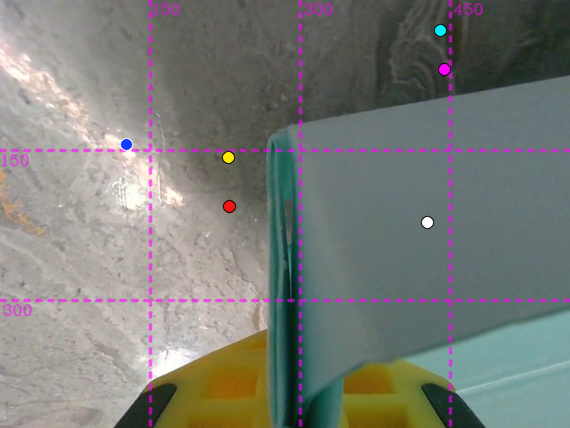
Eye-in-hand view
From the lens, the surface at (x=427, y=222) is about 5.2 cm away.
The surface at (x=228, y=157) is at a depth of 8.4 cm.
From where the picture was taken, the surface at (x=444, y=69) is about 8.2 cm away.
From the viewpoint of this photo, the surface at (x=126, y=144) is 7.4 cm away.
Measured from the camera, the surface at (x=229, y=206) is 9.5 cm away.
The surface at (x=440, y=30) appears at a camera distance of 7.5 cm.
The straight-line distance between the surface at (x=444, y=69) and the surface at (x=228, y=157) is 5.5 cm.
